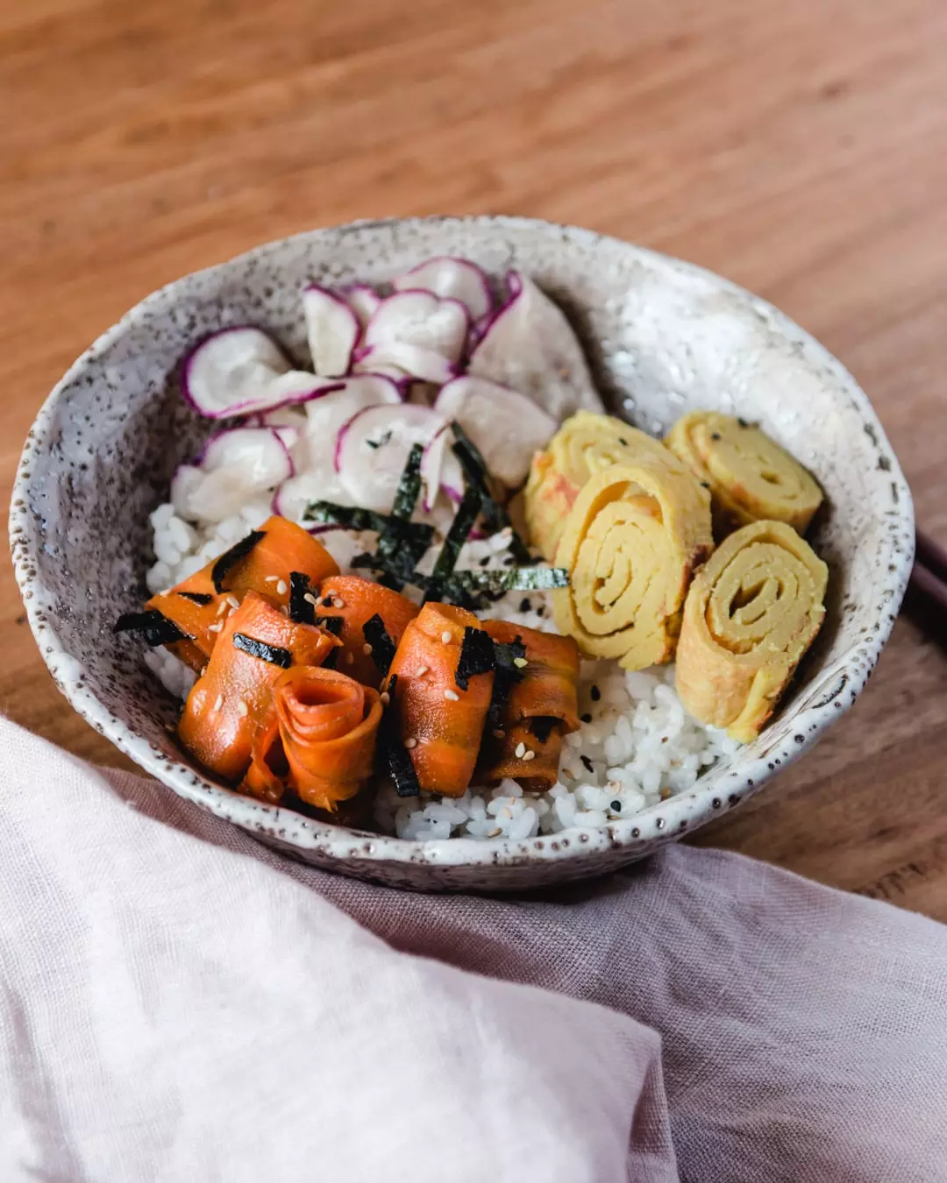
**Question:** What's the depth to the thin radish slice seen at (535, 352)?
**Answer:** About 375 mm

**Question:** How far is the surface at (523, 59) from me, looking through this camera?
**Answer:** About 490 mm

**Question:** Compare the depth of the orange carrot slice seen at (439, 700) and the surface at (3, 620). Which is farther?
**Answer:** The surface at (3, 620)

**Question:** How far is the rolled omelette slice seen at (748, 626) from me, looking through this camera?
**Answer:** About 318 mm

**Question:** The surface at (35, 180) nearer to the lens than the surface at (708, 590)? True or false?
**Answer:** False

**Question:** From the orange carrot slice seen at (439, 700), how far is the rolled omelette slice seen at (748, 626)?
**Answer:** About 60 mm

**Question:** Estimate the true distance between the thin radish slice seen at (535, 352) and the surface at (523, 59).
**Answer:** About 153 mm

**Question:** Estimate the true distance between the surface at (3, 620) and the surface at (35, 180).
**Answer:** About 148 mm

